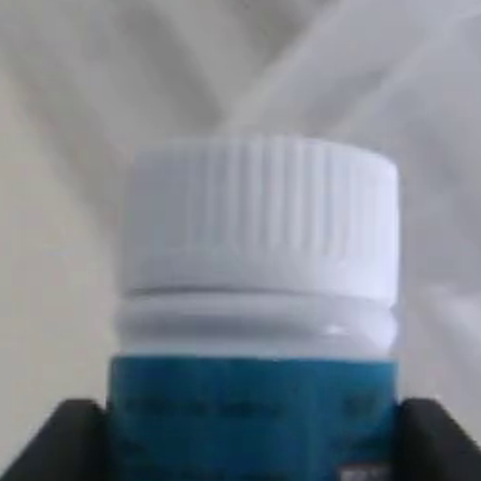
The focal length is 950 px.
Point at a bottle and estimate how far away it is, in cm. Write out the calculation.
Location: (251, 389)
Edges: (108, 426), (391, 430)
Size in the image = sqrt((391 - 108)**2 + (430 - 426)**2) = 283 px
Physical size ~ 3.1 cm
Distance from the camera = focal length * physical size / size in the image = 950 * 3.1 / 283 = 10.4 cm
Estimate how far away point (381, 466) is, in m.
0.104
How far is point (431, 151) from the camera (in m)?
0.295
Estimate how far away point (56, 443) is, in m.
0.102
